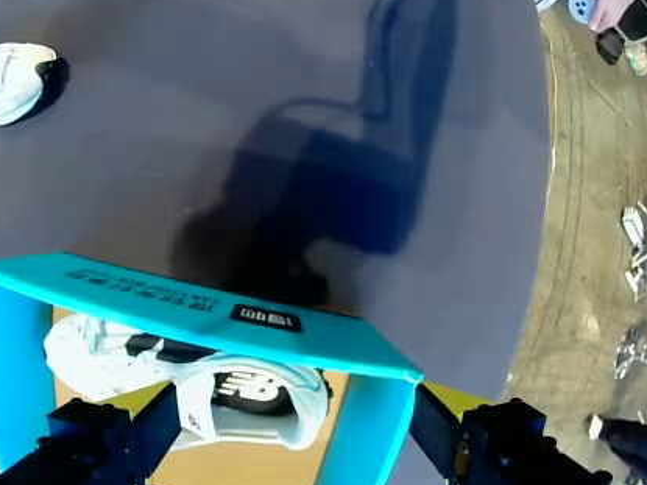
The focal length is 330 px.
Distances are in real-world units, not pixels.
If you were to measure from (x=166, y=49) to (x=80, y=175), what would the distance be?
0.577ft

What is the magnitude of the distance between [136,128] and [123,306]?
0.212 metres

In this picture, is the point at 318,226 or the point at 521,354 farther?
the point at 521,354

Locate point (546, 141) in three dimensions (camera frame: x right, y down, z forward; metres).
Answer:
(0.327, -0.151, 0.385)

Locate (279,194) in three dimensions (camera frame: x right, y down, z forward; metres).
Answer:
(-0.044, -0.049, 0.329)

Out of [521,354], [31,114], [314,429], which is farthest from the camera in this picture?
[521,354]

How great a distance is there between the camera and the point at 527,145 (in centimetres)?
37.8

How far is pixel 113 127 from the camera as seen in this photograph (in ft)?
0.976

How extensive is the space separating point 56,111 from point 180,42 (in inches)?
6.91

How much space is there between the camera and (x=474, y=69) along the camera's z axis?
0.364 metres

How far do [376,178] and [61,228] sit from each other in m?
0.361

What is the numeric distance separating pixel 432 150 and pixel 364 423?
0.974ft

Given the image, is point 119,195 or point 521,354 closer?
point 119,195

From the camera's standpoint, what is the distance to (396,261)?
34.9cm

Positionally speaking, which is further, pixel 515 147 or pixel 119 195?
pixel 515 147

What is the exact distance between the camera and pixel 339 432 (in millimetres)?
325

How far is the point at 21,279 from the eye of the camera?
0.537 ft

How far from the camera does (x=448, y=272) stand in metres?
0.360

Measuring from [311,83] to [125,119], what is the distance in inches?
8.24

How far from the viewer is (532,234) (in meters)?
0.381

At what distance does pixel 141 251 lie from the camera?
307 mm

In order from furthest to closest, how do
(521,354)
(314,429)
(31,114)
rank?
(521,354) > (31,114) > (314,429)

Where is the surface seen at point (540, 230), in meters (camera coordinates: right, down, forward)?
(0.299, -0.021, 0.384)
